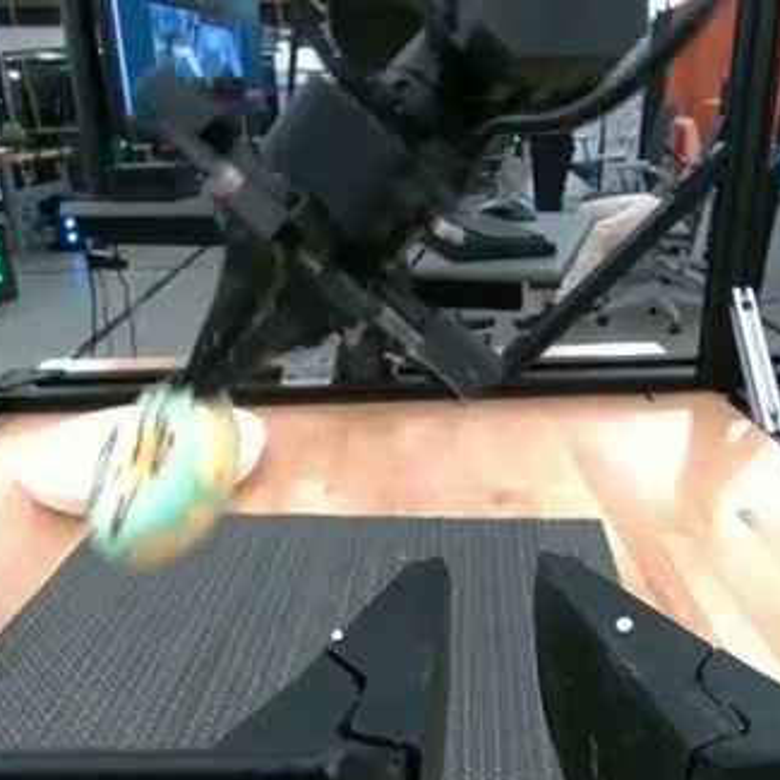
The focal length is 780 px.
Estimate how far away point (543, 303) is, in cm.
107.0
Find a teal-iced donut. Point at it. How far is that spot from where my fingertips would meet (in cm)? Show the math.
Where the fingertips would meet: pixel (484, 576), depth ≈ 11.0 cm
Teal-iced donut: pixel (162, 490), depth ≈ 30.4 cm
Ahead = object depth − fingertip depth = 30.4 − 11.0 = 19.4 cm
Right of the fingertips ≈ -10.8 cm
Down from the fingertips ≈ 0.1 cm
Straight-line distance = √(ahead² + right² + down²) = √(19.4² + (-10.8)² + 0.1²) = 22.2 cm
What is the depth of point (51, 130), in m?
4.73
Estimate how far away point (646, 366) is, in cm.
82.9
